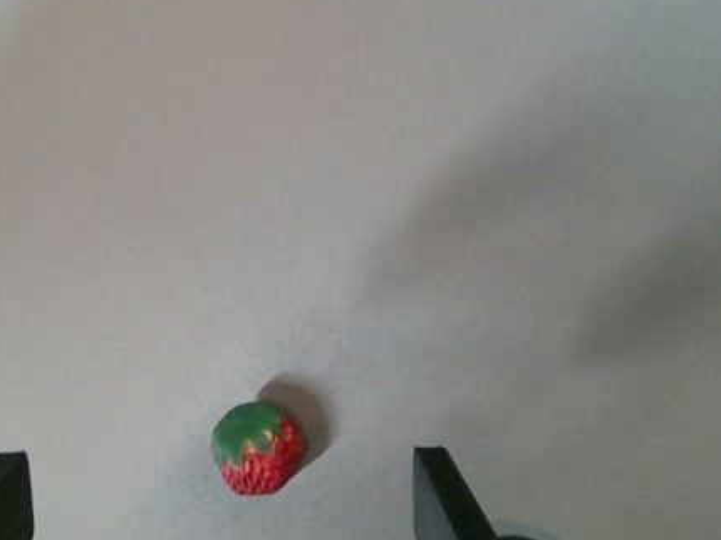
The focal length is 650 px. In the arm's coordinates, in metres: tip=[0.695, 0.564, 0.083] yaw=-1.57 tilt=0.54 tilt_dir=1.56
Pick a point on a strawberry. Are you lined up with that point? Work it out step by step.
Strawberry: pixel (259, 445)
Where the gripper would land: (346, 367)
Offset right in the image ≈ -0.025 m
Offset up in the image ≈ -0.027 m
Image right, in the arm's axes = (cos(yaw), sin(yaw)) = (cos(-1.57), sin(-1.57)) = (0.001, -1.000)
Image up, in the arm's axes = (-sin(yaw), cos(yaw)) = (1.000, 0.001)
Move = offset right * image right + offset up * image up = -0.025 * (0.001, -1.000) + (-0.027) * (1.000, 0.001) = (-0.027, 0.025) m
Goal = tip + move = (0.695, 0.564) + (-0.027, 0.025) = (0.668, 0.589) m
Length of the move = sqrt((-0.027)^2 + 0.025^2) = 0.037 m
Lined up (within 0.02 m)? 0.037 >= 0.02, so no
